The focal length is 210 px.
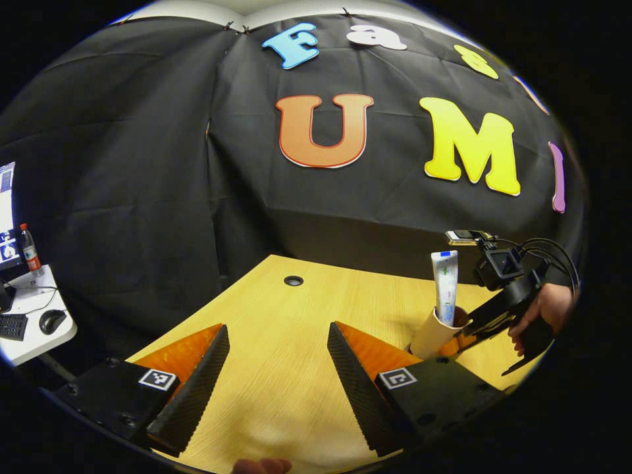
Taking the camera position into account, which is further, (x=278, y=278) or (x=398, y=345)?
(x=278, y=278)

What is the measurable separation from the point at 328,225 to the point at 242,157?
14.11 inches

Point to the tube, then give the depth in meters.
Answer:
(446, 283), 0.265 meters

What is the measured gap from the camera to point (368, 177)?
536 mm

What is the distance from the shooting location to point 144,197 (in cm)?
42.9

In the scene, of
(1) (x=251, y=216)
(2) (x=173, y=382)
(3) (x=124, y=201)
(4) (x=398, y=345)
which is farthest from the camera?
(1) (x=251, y=216)

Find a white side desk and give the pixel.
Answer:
(32, 328)

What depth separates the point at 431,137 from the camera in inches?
18.10

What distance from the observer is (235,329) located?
0.308m

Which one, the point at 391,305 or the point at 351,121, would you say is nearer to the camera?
the point at 391,305

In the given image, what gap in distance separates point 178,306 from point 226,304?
0.373 meters

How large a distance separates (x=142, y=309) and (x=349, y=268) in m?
0.682

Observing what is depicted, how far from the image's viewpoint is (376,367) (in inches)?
3.42

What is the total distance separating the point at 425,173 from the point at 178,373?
0.628m

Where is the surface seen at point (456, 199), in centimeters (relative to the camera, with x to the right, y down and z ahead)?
(39.1, -11.6, 46.9)

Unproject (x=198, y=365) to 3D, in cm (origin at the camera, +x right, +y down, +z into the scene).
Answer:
(-5.9, 7.9, 7.7)

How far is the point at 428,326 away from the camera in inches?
10.29

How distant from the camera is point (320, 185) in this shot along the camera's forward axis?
1.872 feet

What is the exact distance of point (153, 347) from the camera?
0.206m
